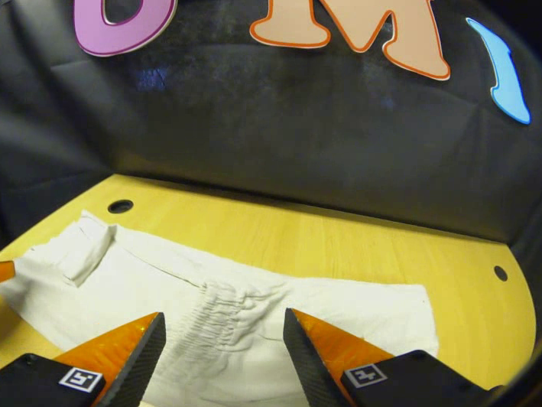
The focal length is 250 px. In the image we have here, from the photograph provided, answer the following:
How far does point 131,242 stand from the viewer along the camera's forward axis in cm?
34.9

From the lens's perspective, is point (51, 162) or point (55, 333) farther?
point (51, 162)

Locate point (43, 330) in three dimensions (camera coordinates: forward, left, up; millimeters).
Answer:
(169, 288, -192)

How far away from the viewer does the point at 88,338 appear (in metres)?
0.190

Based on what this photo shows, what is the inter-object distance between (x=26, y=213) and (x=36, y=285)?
0.504m

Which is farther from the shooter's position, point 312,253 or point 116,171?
point 116,171

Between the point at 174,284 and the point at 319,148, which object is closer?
the point at 174,284

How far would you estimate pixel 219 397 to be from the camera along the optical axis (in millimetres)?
159

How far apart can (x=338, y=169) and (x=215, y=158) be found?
252mm

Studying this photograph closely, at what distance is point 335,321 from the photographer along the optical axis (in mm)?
234

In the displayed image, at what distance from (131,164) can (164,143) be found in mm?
135

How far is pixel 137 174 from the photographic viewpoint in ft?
1.914

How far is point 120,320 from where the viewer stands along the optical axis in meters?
0.226

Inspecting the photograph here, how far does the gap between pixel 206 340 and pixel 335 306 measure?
14.5cm

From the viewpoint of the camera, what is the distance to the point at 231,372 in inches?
7.17

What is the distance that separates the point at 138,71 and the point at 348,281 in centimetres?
54.6

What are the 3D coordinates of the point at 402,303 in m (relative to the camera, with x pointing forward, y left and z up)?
(0.253, -0.173, -0.135)

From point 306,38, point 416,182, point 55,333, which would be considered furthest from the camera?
point 416,182

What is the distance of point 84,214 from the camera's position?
39.2 cm

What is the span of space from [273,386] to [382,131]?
1.495 ft

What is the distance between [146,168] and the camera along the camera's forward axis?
0.545 meters

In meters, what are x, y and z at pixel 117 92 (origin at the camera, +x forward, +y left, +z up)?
(0.401, 0.315, 0.284)

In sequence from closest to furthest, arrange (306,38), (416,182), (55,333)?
(55,333)
(306,38)
(416,182)
